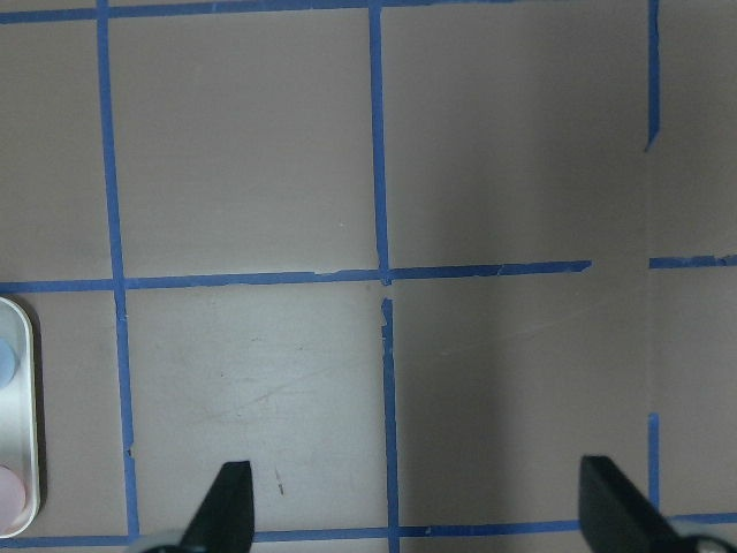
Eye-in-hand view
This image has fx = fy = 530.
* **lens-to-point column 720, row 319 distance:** 48.1 cm
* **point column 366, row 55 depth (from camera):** 46.9 cm
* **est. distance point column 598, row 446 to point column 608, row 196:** 22.7 cm
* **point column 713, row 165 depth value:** 47.3 cm
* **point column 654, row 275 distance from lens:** 47.9 cm
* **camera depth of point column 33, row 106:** 47.3 cm
